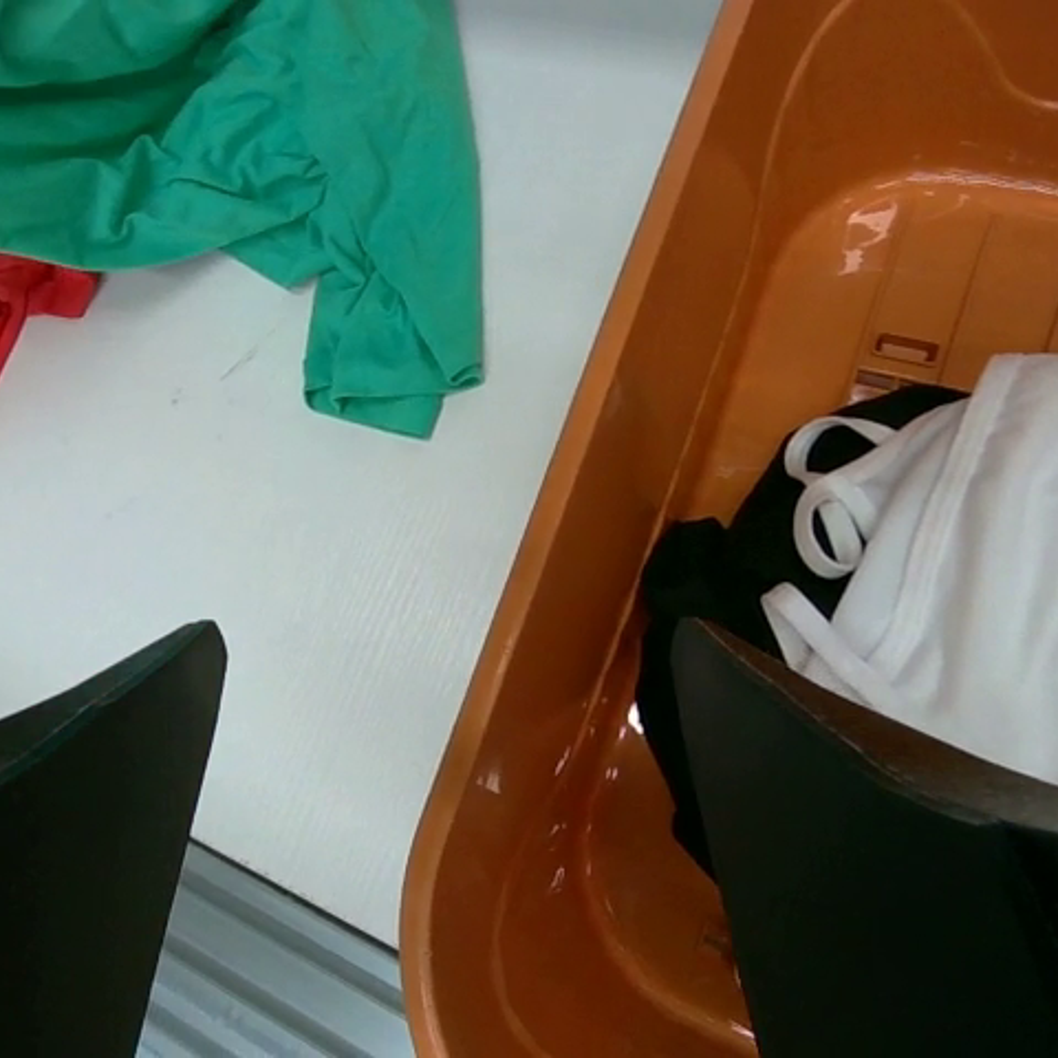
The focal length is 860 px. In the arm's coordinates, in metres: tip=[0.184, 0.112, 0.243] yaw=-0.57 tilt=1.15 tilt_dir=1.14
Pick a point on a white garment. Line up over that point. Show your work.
White garment: pixel (990, 627)
Spot straight below the gripper: (567, 691)
Gap right in the picture ≈ 0.119 m
Gap up in the picture ≈ 0.016 m
Picture right, in the arm's axes = (cos(yaw), sin(yaw)) = (cos(-0.57), sin(-0.57)) = (0.842, -0.540)
Picture up, in the arm's axes = (-sin(yaw), cos(yaw)) = (0.540, 0.842)
Move = gap right * picture right + gap up * picture up = 0.119 * (0.842, -0.540) + 0.016 * (0.540, 0.842) = (0.109, -0.051) m
Goal = tip + move = (0.184, 0.112) + (0.109, -0.051) = (0.293, 0.061) m
Distance to move = sqrt(0.109^2 + (-0.051)^2) = 0.120 m
Lined up before the move (within 0.02 m)? 0.120 >= 0.02, so no
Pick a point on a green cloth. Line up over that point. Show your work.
Green cloth: pixel (84, 133)
Spot straight below the gripper: (567, 691)
Gap right in the picture ≈ -0.251 m
Gap up in the picture ≈ 0.297 m
Picture right, in the arm's axes = (cos(yaw), sin(yaw)) = (cos(-0.57), sin(-0.57)) = (0.842, -0.540)
Picture up, in the arm's axes = (-sin(yaw), cos(yaw)) = (0.540, 0.842)
Move = gap right * picture right + gap up * picture up = -0.251 * (0.842, -0.540) + 0.297 * (0.540, 0.842) = (-0.051, 0.386) m
Goal = tip + move = (0.184, 0.112) + (-0.051, 0.386) = (0.133, 0.498) m
Distance to move = sqrt((-0.051)^2 + 0.386^2) = 0.389 m
Lined up before the move (within 0.02 m)? 0.389 >= 0.02, so no
